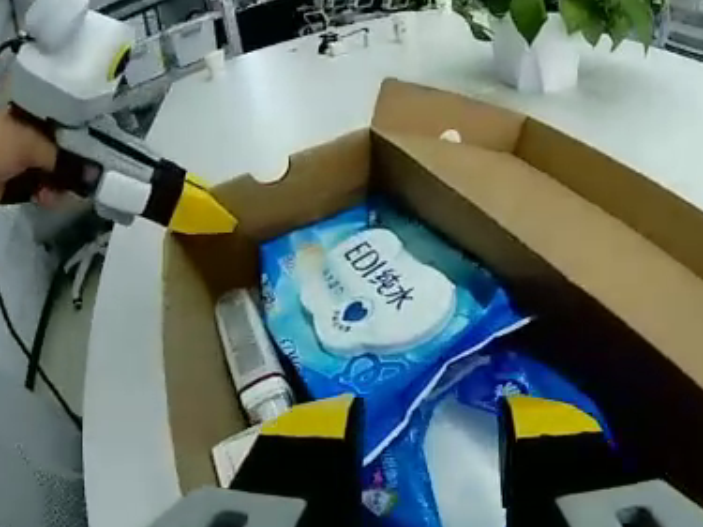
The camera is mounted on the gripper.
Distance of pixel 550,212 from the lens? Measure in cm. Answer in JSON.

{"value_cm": 20.5}

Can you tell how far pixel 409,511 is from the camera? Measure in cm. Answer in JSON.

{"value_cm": 11.4}

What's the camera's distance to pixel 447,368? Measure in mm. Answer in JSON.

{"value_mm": 155}

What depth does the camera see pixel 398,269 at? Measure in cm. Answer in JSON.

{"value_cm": 22.0}

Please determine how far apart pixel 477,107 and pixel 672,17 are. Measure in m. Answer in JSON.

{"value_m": 3.176}

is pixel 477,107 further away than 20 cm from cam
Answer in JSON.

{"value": true}

